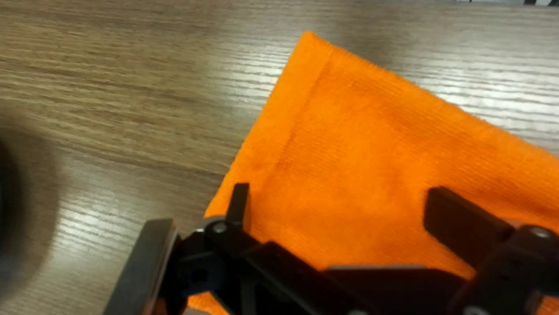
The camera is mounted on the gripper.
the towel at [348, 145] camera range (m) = 0.164
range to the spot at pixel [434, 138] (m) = 0.152
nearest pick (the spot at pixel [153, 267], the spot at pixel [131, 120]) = spot at pixel [153, 267]
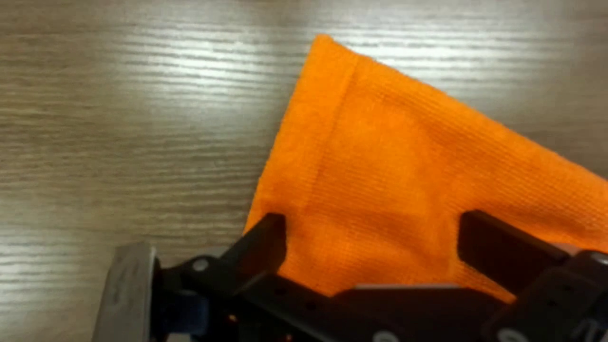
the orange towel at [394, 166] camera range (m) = 0.152
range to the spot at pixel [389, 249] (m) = 0.157
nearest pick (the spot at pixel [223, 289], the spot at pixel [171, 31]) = spot at pixel [223, 289]
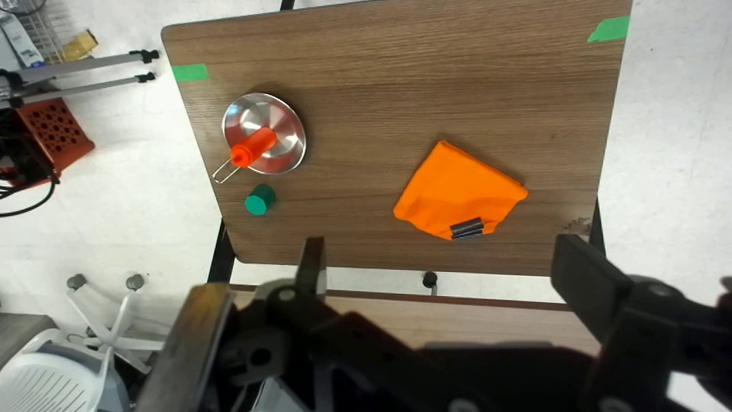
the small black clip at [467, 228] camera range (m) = 0.636
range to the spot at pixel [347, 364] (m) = 0.087
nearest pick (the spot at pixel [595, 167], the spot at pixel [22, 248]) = spot at pixel [595, 167]
